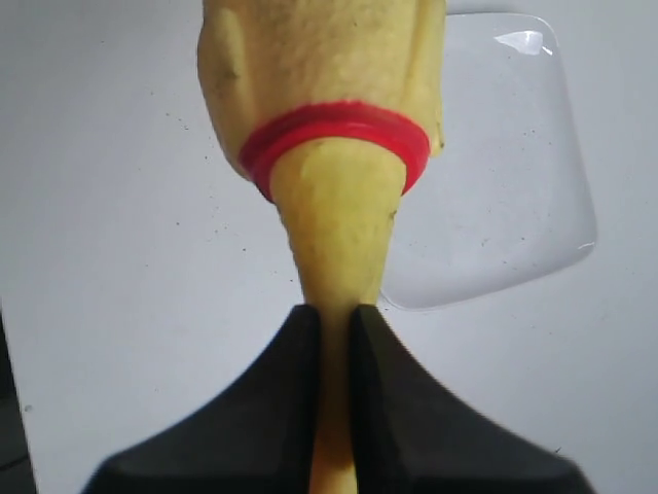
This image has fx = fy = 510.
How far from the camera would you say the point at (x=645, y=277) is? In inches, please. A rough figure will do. It's 20 inches away.
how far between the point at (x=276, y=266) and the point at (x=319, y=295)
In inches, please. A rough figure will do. About 11 inches.
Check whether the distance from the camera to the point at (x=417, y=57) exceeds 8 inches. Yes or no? no
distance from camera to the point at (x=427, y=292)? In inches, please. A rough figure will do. The camera is 17 inches from the point at (x=427, y=292).
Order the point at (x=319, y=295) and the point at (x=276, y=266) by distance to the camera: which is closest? The point at (x=319, y=295) is closest.
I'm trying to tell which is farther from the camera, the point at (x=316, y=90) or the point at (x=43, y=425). Looks like the point at (x=43, y=425).
